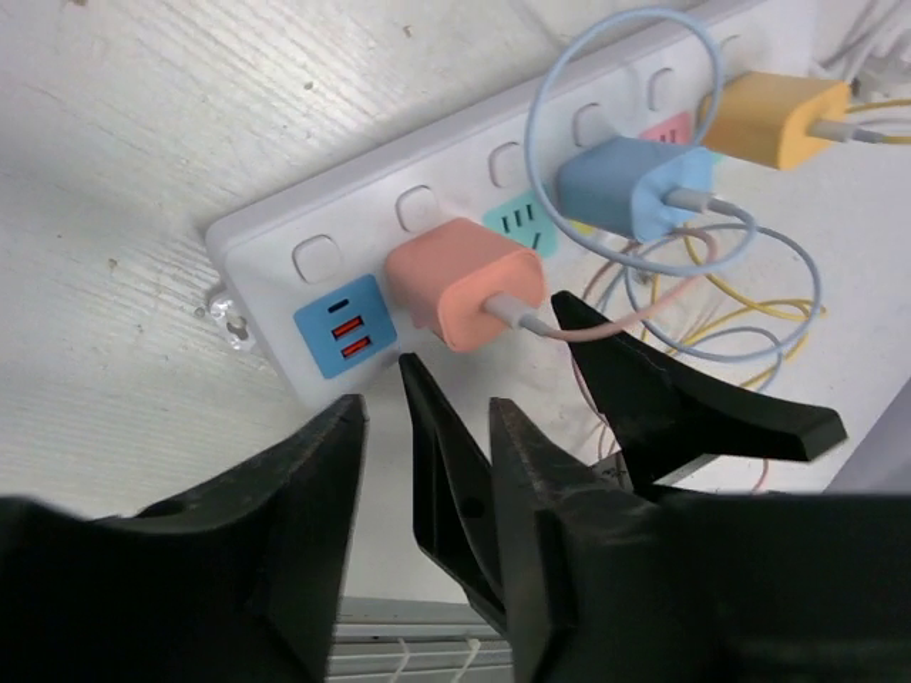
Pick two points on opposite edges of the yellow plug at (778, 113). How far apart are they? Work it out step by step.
Actual size ~ 4.1 cm
Edges: (765, 164), (789, 76)
Size in pixels = sqrt((789 - 765)**2 + (164 - 76)**2) = 91 px
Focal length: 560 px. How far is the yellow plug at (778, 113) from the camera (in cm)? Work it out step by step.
Distance = focal length * actual size / size in pixels = 560 * 4.1 / 91 = 25.2 cm
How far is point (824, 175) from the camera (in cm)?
39.0
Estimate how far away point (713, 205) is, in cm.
20.3
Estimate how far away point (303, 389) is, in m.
0.22
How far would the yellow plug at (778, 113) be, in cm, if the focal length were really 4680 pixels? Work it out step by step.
Distance = focal length * actual size / size in pixels = 4680 * 4.1 / 91 = 210.9 cm
